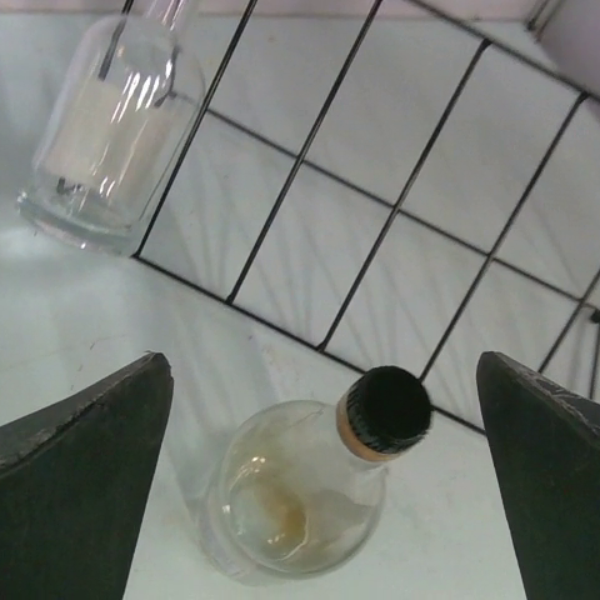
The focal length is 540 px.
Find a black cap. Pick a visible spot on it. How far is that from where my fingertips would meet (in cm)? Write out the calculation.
Where the fingertips would meet: pixel (318, 365), depth ≈ 14.9 cm
Black cap: pixel (388, 400), depth ≈ 17.5 cm
Forward = object depth - fingertip depth = 17.5 - 14.9 = 2.6 cm
Right of the fingertips ≈ 2.2 cm
Down from the fingertips ≈ 1.5 cm
Distance = √(forward² + right² + down²) = √(2.6² + 2.2² + 1.5²) = 3.7 cm
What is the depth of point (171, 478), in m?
0.38
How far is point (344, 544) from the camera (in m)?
0.27
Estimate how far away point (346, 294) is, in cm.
50.3
